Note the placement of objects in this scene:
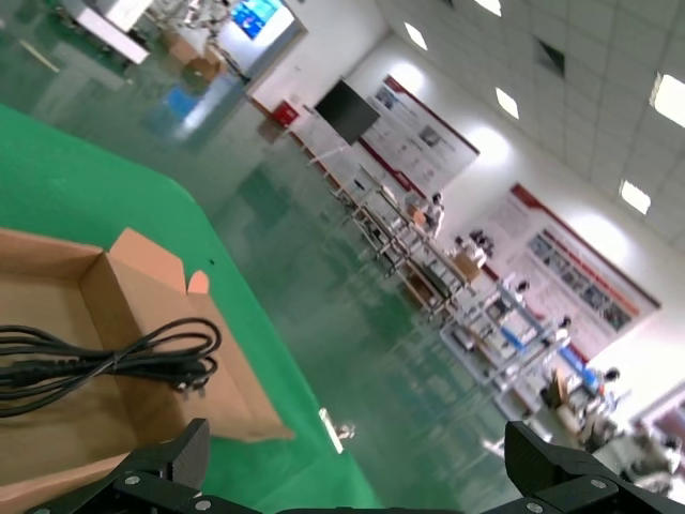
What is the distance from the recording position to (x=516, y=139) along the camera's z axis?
5.889 m

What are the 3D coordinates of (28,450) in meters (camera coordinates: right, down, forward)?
(-0.247, 0.150, 0.324)

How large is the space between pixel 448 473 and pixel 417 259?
3.080 meters

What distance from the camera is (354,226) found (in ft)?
19.222

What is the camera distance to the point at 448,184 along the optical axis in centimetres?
592.1

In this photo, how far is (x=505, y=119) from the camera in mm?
6003

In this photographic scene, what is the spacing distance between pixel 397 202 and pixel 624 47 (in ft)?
9.498

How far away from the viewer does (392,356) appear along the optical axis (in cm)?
345.4

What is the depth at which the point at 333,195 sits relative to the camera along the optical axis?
6222 millimetres

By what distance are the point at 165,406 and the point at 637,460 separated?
2.847 metres

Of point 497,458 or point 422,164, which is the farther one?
point 422,164

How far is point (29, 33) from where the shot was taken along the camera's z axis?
116.90 inches

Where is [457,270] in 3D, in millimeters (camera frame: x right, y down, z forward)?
(1316, 135, 4882)

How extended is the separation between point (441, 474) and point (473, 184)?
13.896 feet

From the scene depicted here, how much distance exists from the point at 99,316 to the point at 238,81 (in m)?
6.647

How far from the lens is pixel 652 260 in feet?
15.760

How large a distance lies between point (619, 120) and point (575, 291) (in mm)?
1921

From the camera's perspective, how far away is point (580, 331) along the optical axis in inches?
184.53

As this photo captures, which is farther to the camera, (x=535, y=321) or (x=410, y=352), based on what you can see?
(x=535, y=321)

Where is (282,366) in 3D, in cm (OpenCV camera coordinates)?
(-10.3, 17.8, 69.0)

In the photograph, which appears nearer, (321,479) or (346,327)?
(321,479)

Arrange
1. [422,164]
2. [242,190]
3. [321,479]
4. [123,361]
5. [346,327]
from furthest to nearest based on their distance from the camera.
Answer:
1. [422,164]
2. [242,190]
3. [346,327]
4. [321,479]
5. [123,361]

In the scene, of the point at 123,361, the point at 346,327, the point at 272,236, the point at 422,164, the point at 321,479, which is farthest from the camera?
the point at 422,164
